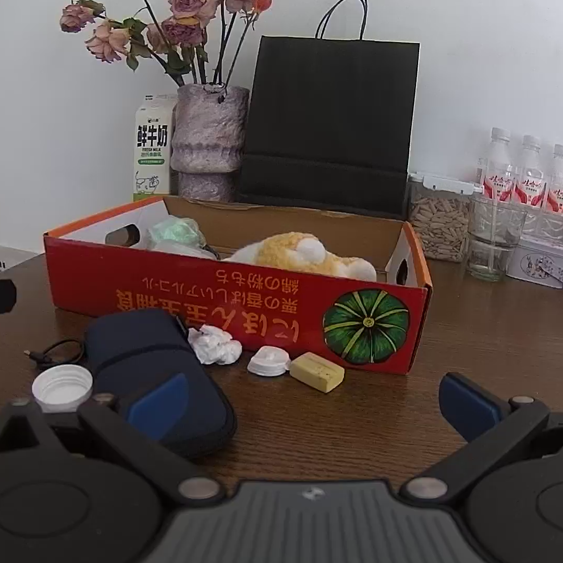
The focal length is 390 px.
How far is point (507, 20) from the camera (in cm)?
50.1
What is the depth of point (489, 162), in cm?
55.7
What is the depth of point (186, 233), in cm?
38.0
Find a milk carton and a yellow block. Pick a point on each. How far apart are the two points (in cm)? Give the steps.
Milk carton: at (156, 116), depth ≈ 58.2 cm
Yellow block: at (309, 368), depth ≈ 24.8 cm
Gap in the image plane ≈ 43.4 cm
Depth gap = 58.2 - 24.8 = 33.4 cm
Total distance = sqrt(gap in the image plane^2 + depth gap^2) = sqrt(43.4^2 + 33.4^2) = 54.8 cm
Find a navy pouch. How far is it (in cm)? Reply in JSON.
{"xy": [141, 356], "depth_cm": 20.3}
